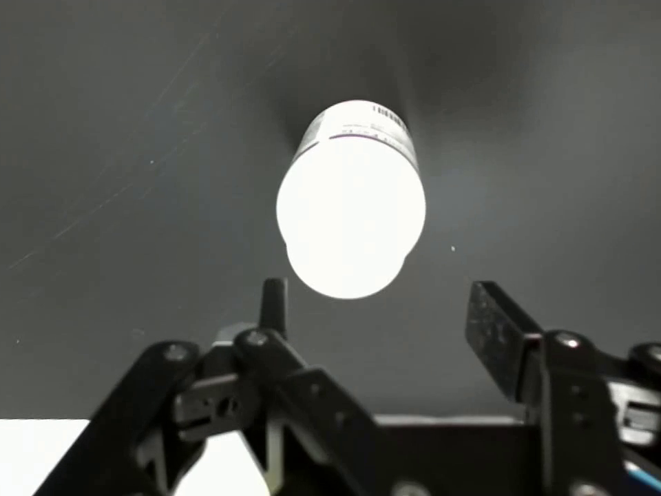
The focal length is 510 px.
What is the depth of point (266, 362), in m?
0.111
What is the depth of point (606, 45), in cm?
21.5
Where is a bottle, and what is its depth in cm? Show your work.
Position in the image: (352, 196)
Endpoints: (288, 170), (421, 232)
Apparent size = sqrt((421 - 288)^2 + (232 - 170)^2) = 147 px
Real size: about 5.3 cm
Distance = focal length * real size / apparent size = 510 * 5.3 / 147 = 18.4 cm
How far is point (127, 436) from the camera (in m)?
0.088
